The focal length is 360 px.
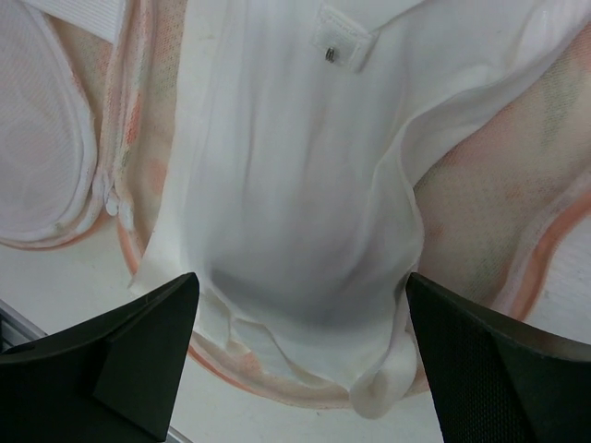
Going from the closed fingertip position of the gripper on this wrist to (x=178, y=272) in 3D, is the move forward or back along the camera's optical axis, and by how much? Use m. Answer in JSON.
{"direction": "forward", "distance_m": 0.039}

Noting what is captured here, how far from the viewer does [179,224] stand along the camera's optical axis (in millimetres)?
181

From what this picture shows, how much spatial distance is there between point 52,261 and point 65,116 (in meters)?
0.12

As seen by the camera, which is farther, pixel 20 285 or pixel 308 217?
pixel 20 285

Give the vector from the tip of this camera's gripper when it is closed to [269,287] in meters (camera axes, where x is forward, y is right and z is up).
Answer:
(0.012, -0.014, -0.009)

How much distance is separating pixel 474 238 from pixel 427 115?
53 mm

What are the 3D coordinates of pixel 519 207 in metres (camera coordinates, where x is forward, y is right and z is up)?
(0.133, 0.080, 0.007)

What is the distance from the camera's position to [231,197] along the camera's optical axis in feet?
0.50

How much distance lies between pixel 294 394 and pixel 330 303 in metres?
0.09

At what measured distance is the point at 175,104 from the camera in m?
0.16

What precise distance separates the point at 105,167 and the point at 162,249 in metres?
0.05

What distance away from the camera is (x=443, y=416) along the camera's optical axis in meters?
0.11

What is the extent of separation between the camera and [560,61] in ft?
0.38

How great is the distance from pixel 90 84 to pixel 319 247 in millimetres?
132

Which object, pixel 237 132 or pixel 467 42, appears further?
pixel 237 132

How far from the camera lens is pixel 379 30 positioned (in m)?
0.11

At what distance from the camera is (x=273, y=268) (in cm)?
15.8

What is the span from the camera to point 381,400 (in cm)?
17.1

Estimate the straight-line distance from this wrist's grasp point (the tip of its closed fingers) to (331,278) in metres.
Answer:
0.01

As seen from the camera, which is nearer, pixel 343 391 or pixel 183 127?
pixel 183 127

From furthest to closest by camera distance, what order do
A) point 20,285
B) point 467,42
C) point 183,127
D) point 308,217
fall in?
point 20,285, point 183,127, point 308,217, point 467,42

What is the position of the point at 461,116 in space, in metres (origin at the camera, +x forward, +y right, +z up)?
(0.127, 0.056, 0.039)

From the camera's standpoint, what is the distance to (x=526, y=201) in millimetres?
132

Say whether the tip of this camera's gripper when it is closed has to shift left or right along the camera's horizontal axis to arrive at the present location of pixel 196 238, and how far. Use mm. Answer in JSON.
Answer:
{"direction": "left", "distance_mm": 48}

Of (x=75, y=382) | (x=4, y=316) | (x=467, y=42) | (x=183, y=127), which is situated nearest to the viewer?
(x=75, y=382)

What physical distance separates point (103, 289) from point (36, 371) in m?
0.21

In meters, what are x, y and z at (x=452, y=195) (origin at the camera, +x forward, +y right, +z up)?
(0.141, 0.058, 0.013)
